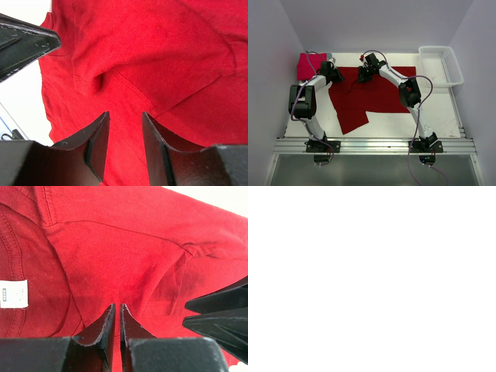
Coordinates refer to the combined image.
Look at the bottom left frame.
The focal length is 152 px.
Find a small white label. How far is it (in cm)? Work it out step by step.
Location: (13, 294)
Endpoints: (14, 281), (14, 308)
Apparent span = 308 - 281 = 27 px
Actual span: about 2.6 cm
Distance from the camera = focal length * actual span / apparent span = 152 * 2.6 / 27 = 14.6 cm
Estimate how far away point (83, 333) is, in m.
0.079
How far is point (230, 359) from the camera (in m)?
0.408
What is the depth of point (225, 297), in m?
0.195
